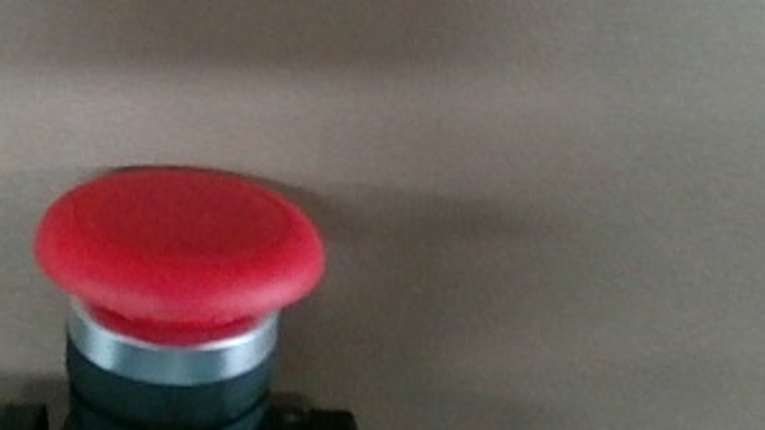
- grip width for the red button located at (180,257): 3.9cm.
